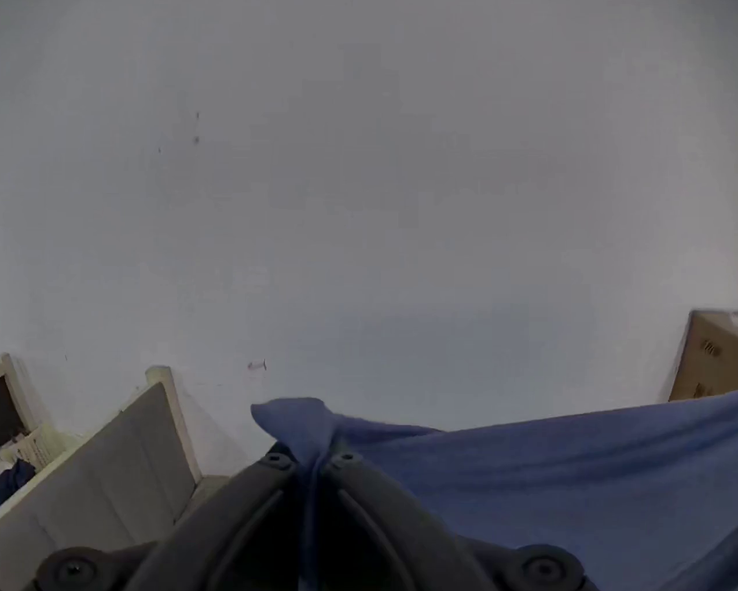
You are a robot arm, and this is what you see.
What is the depth value of the spot at pixel (32, 233) (cm)? Answer: 64.4
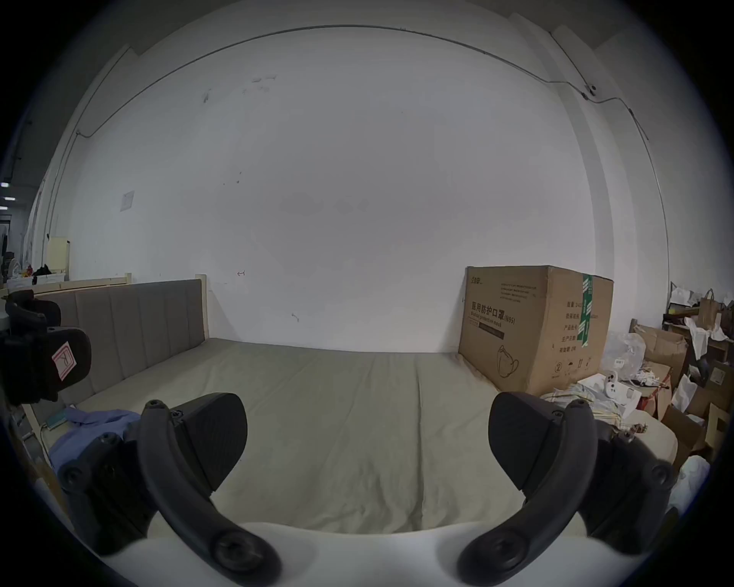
What is the depth value of the spot at pixel (267, 254) (cm)? Answer: 107.6
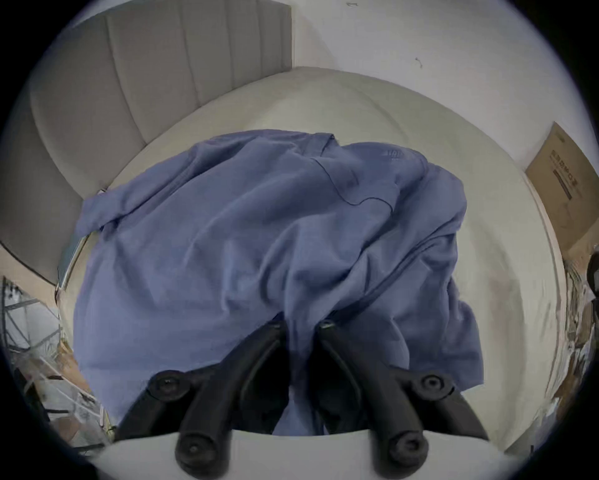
What is the depth value of the spot at pixel (293, 151) (cm)? Answer: 15.4
